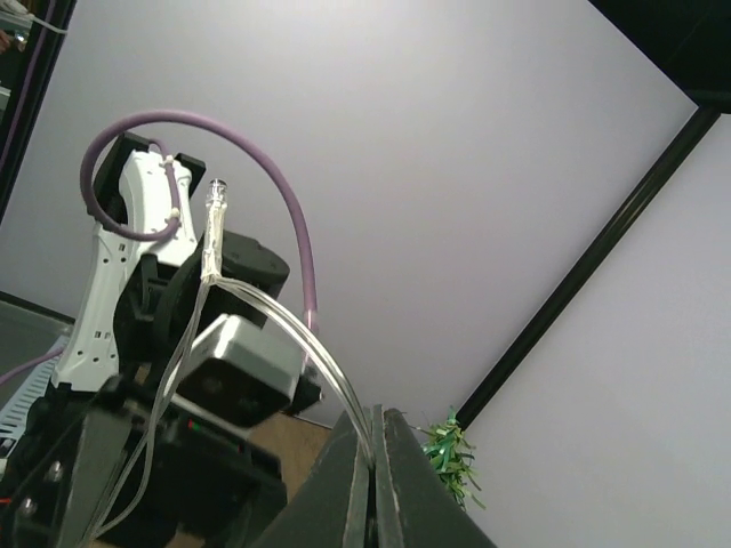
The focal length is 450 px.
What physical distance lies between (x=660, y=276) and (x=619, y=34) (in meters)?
0.44

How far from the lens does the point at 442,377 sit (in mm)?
1038

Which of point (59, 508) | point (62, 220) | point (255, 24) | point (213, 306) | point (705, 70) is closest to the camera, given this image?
point (59, 508)

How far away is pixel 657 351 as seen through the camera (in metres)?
0.76

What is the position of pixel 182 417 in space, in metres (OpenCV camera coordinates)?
(-0.087, 0.069, 0.213)

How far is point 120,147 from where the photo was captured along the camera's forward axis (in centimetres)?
46.1

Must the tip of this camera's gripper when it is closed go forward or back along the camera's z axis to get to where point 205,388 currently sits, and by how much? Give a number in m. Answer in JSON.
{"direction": "forward", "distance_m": 0.093}

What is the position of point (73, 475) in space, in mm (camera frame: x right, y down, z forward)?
(-107, 75, 163)

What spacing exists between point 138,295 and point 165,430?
15.8 centimetres

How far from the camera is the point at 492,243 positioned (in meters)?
0.91

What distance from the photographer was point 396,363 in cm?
99.6

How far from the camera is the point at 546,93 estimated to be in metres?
0.80

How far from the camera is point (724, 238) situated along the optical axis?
742mm

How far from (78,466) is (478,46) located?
790 mm

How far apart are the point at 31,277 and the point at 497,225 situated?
865 millimetres

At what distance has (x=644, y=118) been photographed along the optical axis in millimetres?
856

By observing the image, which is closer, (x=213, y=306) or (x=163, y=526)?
(x=163, y=526)

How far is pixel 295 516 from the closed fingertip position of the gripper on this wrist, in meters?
0.04

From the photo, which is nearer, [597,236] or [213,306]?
[213,306]

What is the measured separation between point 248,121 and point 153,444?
62.2 cm

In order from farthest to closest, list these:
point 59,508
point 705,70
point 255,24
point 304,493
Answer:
point 705,70, point 255,24, point 59,508, point 304,493

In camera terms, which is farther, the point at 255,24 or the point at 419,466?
the point at 255,24

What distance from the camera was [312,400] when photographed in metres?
0.20

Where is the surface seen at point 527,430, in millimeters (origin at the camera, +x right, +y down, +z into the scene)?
(342, 328, 925)

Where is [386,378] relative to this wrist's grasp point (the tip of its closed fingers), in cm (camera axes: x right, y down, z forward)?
(5.1, 20.2, 91.3)

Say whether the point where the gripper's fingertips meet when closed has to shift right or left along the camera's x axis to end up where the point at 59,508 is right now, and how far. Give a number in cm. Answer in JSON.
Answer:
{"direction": "left", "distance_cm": 11.1}

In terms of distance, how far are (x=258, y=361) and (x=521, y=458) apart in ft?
2.89
